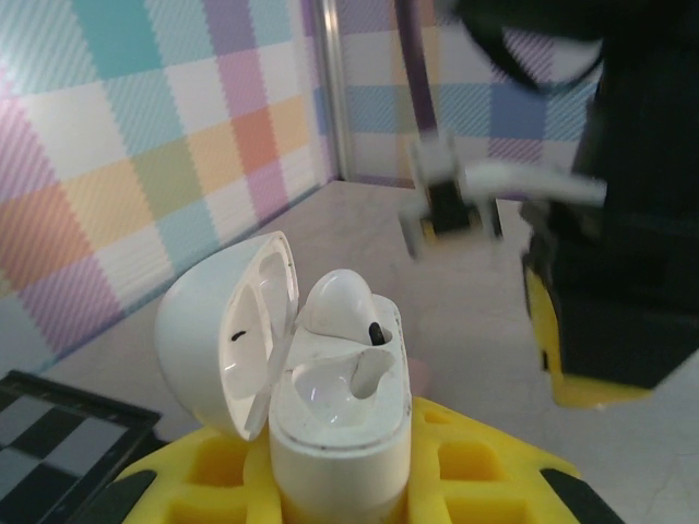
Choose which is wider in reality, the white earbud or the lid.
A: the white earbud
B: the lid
B
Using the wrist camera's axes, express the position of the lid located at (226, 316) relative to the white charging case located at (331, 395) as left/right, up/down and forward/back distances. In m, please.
0.013m left, then 0.012m up, then 0.006m back
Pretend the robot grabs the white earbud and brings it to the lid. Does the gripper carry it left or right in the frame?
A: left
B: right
A
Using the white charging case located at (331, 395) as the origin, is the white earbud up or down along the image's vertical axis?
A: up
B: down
A
